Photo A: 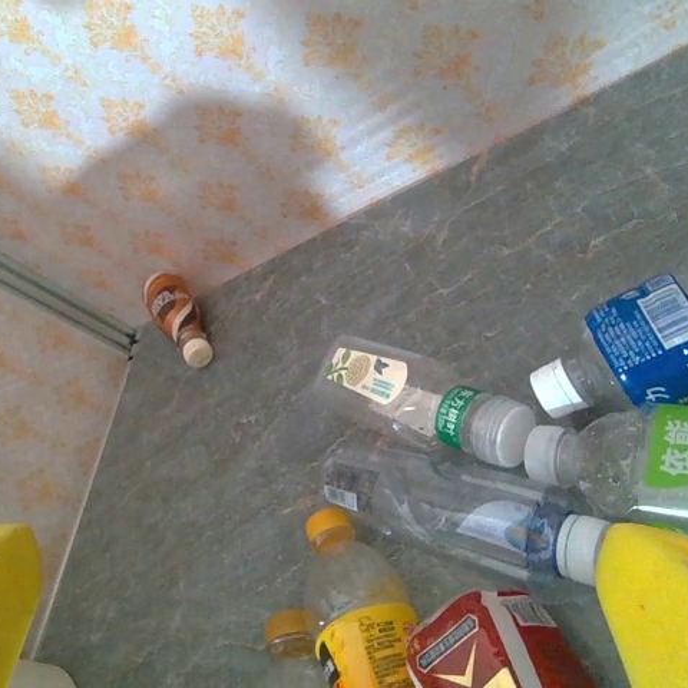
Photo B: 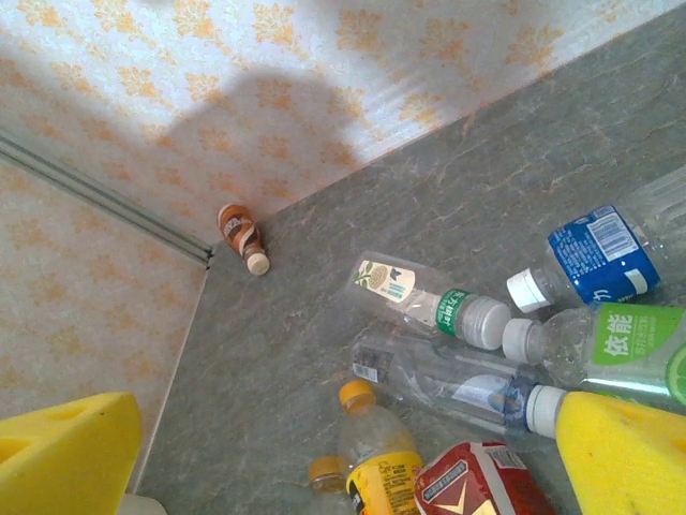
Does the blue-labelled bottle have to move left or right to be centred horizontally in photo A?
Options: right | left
left

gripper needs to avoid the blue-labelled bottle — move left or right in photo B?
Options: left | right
left

